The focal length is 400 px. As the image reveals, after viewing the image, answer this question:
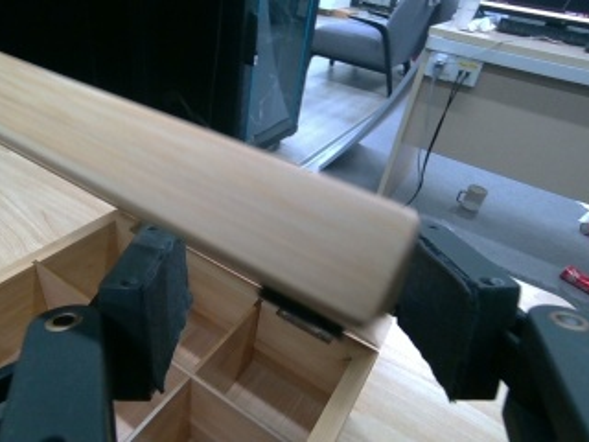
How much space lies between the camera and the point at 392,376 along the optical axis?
0.32 metres

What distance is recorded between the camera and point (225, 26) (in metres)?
1.37

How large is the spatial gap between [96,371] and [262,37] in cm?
174.4

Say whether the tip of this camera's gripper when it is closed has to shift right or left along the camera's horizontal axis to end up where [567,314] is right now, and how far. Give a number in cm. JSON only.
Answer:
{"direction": "right", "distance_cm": 4.6}

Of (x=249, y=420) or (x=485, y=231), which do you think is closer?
(x=249, y=420)

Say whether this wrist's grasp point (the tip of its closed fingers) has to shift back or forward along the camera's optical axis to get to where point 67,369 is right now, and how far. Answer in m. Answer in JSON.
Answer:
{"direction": "back", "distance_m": 0.060}

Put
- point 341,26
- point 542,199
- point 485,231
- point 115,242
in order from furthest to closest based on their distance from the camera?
point 341,26
point 542,199
point 485,231
point 115,242

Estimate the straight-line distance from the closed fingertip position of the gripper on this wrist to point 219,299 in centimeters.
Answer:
18.5

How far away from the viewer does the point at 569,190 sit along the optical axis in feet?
4.61

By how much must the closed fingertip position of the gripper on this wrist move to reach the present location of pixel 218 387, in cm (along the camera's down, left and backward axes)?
(10.3, 4.8, -14.6)

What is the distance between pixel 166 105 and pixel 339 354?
1.39 meters

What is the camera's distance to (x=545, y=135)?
4.445ft

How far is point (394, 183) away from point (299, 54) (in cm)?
81.4

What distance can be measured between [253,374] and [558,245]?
1.85 meters

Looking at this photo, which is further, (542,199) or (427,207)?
(542,199)

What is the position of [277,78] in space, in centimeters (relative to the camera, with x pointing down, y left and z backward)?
(-67.0, 8.6, -187.6)

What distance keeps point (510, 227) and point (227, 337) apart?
187.1cm

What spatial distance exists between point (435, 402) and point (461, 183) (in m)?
1.95

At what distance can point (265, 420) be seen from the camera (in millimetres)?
269

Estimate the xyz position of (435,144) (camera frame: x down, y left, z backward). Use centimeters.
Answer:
(-28.2, -51.3, -152.5)

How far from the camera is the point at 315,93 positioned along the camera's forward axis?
2.90 meters

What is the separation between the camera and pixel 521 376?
0.227 ft

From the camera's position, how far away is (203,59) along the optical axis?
1.35 meters

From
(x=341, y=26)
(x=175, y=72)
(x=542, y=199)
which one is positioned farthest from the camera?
(x=341, y=26)

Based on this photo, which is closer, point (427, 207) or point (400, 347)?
point (400, 347)

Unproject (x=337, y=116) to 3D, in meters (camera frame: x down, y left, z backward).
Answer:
(-0.659, -0.267, -2.571)

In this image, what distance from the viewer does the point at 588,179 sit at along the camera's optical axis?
136.5 cm
